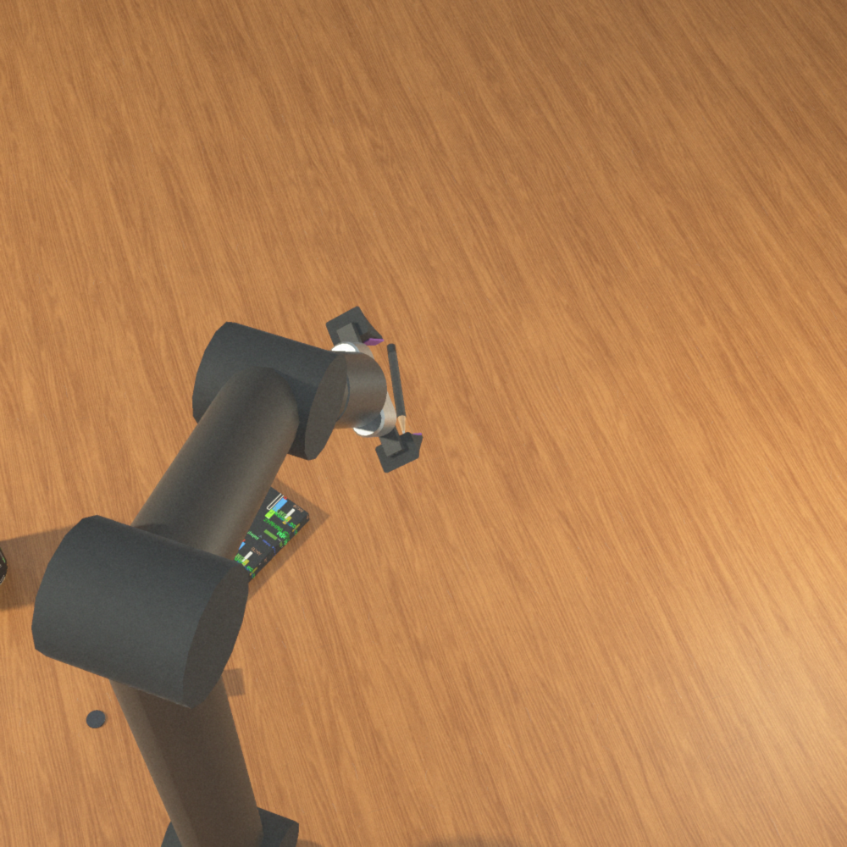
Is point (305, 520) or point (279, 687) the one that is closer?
point (279, 687)

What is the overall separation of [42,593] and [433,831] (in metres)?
0.733

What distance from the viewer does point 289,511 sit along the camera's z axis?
64.14 inches

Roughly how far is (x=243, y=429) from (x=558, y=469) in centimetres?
74.3

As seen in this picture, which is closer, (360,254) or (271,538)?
(271,538)

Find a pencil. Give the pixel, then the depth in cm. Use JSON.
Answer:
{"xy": [396, 385], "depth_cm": 136.2}

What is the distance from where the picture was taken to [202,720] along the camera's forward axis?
0.932 meters

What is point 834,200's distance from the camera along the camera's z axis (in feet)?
6.420

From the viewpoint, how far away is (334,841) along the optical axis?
1.420 meters

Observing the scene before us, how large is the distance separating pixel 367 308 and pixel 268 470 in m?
0.843

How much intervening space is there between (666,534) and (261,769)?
55.2 cm

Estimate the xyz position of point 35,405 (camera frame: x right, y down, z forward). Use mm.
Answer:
(-494, -23, 1734)

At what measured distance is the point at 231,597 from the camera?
848mm

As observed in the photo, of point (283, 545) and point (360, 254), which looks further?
point (360, 254)

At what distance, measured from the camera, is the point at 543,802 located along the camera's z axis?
144.6 cm

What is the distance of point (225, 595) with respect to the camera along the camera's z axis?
2.739 ft

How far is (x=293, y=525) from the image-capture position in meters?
1.618

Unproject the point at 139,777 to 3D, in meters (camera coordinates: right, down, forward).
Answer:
(-0.304, 0.378, 1.457)
